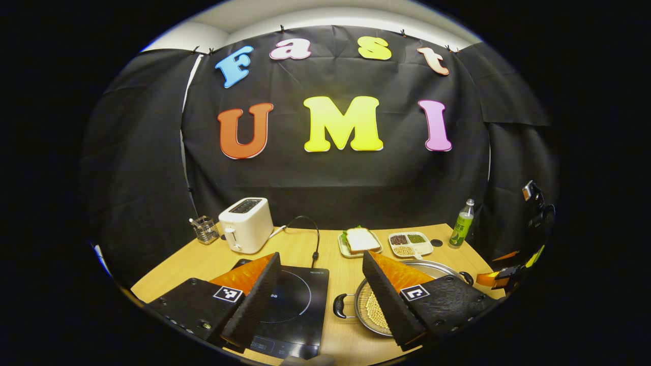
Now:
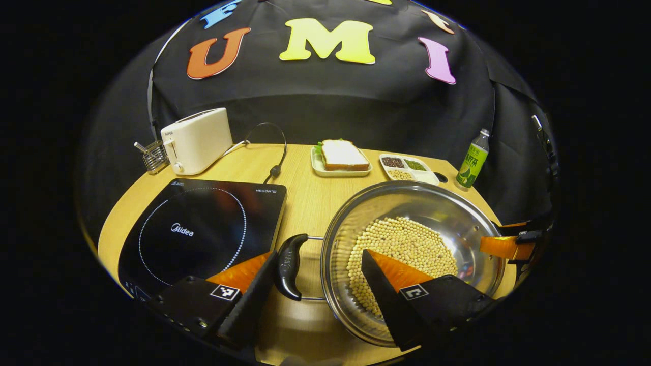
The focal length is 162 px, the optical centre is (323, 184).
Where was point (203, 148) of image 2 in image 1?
[257, 235]
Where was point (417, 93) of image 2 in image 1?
[419, 169]
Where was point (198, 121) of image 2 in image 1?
[252, 216]
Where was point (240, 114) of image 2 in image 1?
[275, 200]
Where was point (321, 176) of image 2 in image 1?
[347, 257]
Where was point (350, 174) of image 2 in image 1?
hidden
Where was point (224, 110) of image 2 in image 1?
[266, 201]
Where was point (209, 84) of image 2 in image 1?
[244, 166]
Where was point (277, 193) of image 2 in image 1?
[324, 274]
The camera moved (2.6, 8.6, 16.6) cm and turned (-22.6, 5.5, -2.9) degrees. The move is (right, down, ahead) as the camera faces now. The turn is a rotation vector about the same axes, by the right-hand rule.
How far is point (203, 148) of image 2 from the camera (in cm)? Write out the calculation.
In image 1: (257, 235)
Lens distortion: too large to triangulate
Estimated depth: about 31.9 cm
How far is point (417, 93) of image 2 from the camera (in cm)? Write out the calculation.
In image 1: (419, 169)
Lens distortion: too large to triangulate
Estimated depth: about 42.8 cm
